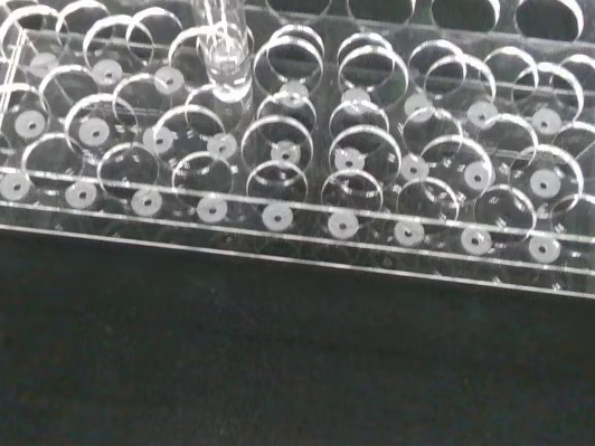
In the real scene, the spot at (176, 425) and the spot at (376, 434) are separated by 2.7 in, point to point.
In this image, the depth of the spot at (574, 401) is roughly 9.4 in.
Relative to the camera, the spot at (176, 425) sits at a depth of 9.2 in.
